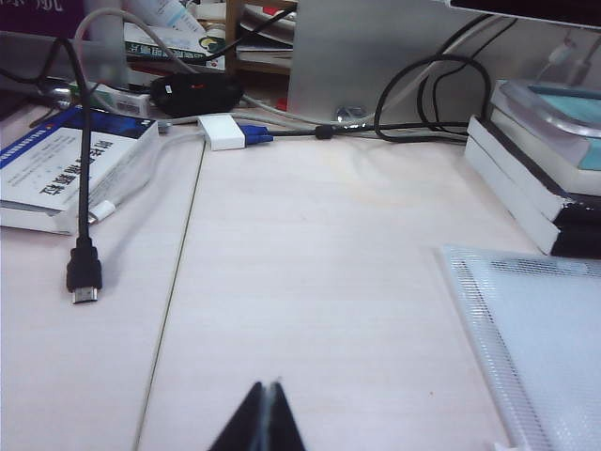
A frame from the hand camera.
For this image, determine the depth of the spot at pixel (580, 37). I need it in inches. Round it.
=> approximately 19 inches
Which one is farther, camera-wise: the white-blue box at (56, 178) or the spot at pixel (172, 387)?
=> the white-blue box at (56, 178)
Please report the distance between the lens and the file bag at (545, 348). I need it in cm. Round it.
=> approximately 29 centimeters
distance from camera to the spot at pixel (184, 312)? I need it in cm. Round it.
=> approximately 28 centimeters
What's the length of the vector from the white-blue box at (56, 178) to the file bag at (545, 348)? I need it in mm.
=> approximately 381 millimeters
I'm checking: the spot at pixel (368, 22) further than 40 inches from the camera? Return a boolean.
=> false
